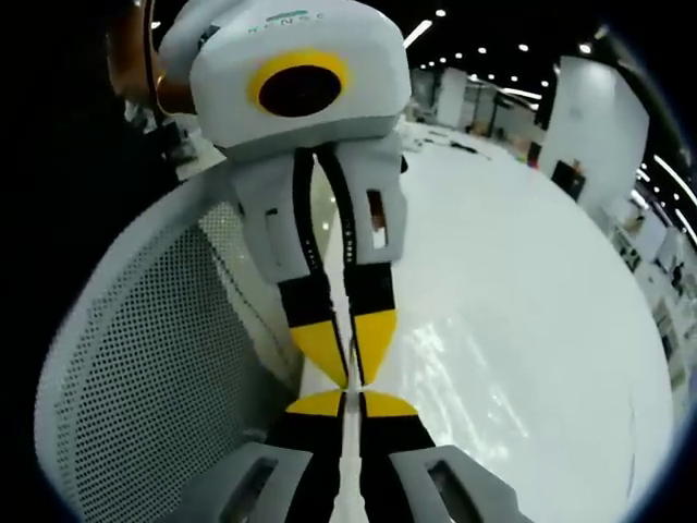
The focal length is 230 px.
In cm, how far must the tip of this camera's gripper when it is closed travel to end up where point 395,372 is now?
8.6

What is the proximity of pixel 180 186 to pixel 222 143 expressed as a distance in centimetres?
10.7

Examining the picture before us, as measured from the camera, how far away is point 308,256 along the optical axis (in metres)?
0.107

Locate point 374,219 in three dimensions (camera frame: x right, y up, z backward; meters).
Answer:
(0.011, 0.027, -0.103)

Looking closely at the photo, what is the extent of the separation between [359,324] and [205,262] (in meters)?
0.137

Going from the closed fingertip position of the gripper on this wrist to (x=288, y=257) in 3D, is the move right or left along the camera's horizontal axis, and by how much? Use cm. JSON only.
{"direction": "left", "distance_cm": 4.0}

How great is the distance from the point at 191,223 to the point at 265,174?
0.101 metres

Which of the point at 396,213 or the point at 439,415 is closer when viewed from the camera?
the point at 396,213

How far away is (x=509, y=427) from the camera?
0.505 feet

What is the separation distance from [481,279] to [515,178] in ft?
2.457

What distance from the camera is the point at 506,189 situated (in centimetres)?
57.2

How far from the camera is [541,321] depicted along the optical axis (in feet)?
0.792

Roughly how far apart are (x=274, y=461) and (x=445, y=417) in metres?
0.179

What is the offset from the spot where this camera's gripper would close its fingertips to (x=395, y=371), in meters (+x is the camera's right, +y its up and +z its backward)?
(0.032, -0.032, -0.074)

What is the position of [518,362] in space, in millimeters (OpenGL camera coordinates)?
(198, -99, -204)

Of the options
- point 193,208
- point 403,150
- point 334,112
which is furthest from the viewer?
point 403,150

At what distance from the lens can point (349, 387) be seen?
0.122m

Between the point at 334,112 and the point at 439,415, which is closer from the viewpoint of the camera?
the point at 334,112

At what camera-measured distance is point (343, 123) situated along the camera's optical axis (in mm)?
71

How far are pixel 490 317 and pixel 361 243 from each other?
232 millimetres

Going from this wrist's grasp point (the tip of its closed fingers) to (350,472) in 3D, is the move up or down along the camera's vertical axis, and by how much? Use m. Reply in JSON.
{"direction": "down", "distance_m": 0.101}

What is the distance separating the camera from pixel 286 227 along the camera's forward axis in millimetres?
100

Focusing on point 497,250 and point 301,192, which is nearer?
point 301,192

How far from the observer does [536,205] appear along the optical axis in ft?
1.752

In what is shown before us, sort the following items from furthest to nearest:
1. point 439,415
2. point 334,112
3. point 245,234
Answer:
1. point 439,415
2. point 245,234
3. point 334,112

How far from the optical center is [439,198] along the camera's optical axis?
1.447ft

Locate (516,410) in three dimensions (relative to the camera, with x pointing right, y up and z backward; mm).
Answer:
(176, -140, -166)
